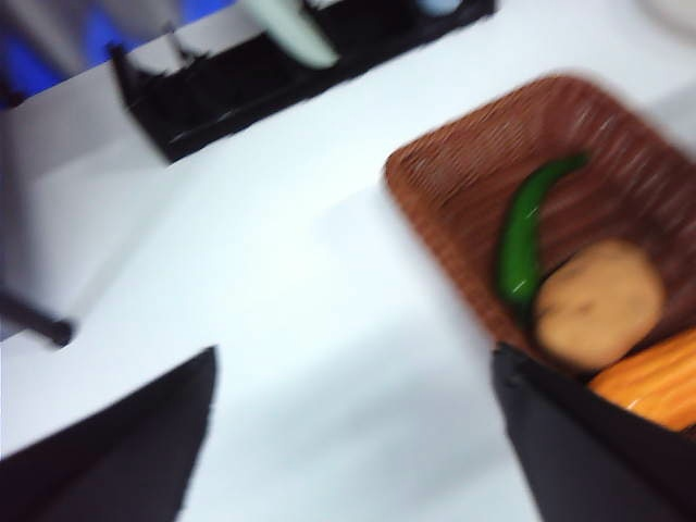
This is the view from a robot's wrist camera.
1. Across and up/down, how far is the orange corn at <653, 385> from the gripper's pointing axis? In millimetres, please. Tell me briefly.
Move the gripper 167mm right and 91mm down.
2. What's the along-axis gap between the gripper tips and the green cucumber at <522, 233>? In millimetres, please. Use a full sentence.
In the pointing direction, the distance still to close between the jaws and the green cucumber at <522, 233> is 240mm.
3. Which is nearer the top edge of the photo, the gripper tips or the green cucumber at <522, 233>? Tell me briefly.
The green cucumber at <522, 233> is closer to the top edge than the gripper tips.
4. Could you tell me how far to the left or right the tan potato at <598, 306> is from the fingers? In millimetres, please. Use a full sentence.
The sideways correction needed to align the end effector with the tan potato at <598, 306> is 145mm right.
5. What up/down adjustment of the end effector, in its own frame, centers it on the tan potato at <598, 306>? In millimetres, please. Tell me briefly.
Go 57mm down.
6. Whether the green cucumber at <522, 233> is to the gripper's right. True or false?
true
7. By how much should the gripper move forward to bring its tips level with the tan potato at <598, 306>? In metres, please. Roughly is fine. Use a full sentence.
Counting only the direction the gripper points, the tan potato at <598, 306> is ahead of the jaw tips by 0.15m.
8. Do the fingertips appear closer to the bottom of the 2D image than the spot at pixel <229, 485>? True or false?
False.
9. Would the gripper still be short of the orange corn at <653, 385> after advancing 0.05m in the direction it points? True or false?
true
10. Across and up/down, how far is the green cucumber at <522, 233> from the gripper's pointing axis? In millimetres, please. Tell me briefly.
Go 125mm right and 38mm down.
